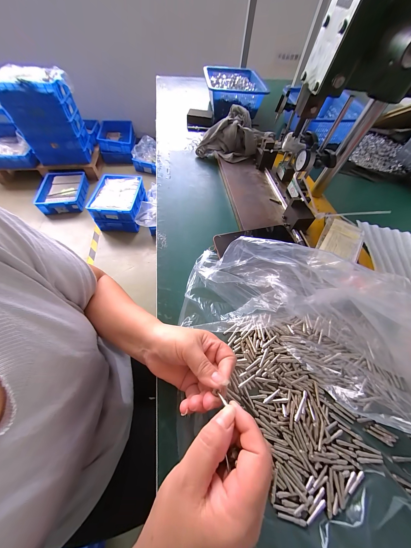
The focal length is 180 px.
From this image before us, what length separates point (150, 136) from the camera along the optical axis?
1848mm

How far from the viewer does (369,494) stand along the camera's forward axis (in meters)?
0.208

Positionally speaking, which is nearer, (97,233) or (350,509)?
(350,509)

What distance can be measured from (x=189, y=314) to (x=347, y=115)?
0.731 metres

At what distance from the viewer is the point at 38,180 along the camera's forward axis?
1.627 metres

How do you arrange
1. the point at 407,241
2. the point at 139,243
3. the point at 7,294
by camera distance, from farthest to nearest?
the point at 139,243, the point at 407,241, the point at 7,294

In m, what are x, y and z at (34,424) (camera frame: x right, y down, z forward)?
(-0.157, 0.138, 0.168)

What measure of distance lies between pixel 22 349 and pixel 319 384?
0.356 metres

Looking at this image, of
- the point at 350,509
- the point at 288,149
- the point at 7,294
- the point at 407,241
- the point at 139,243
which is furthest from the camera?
the point at 139,243

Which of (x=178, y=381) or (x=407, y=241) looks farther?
(x=407, y=241)

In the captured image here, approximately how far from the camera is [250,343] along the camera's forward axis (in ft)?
0.930

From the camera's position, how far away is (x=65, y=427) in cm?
19.6

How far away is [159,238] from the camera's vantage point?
39.5 centimetres

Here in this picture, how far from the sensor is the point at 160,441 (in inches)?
8.75

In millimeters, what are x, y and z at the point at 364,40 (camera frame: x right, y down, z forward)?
(211, -311, 240)

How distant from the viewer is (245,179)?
19.88 inches

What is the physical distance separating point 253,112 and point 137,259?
102.1 cm

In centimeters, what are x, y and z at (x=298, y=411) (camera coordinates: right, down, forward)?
(11.9, 17.5, 23.5)

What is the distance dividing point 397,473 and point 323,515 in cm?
10.9

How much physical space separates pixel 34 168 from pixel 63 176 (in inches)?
10.21

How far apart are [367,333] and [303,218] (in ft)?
0.757

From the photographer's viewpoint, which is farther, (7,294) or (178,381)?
(178,381)

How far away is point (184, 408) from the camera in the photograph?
0.190 metres
